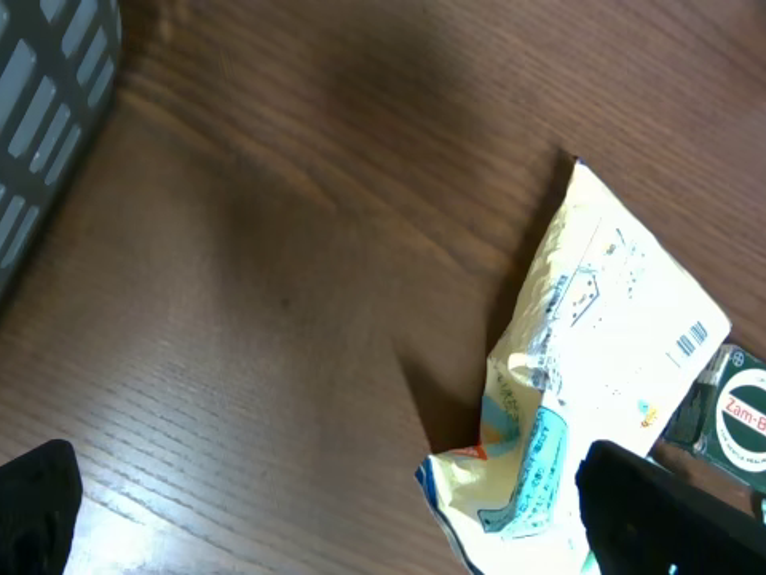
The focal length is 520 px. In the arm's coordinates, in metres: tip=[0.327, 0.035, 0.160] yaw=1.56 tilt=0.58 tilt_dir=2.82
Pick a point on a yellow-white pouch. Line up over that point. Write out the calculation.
Yellow-white pouch: at (616, 333)
Going straight down, the gripper lands at: (256, 385)
Error right in the image ~ 0.169 m
Error up in the image ~ 0.028 m
Image right, in the arm's axes = (cos(yaw), sin(yaw)) = (cos(1.56), sin(1.56)) = (0.011, 1.000)
Image up, in the arm's axes = (-sin(yaw), cos(yaw)) = (-1.000, 0.011)
Move = error right * image right + error up * image up = 0.169 * (0.011, 1.000) + 0.028 * (-1.000, 0.011) = (-0.026, 0.169) m
Goal = tip + move = (0.327, 0.035) + (-0.026, 0.169) = (0.301, 0.204) m
Distance to move = sqrt((-0.026)**2 + 0.169**2) = 0.171 m
Lined up before the move (within 0.02 m)? 0.171 >= 0.02, so no
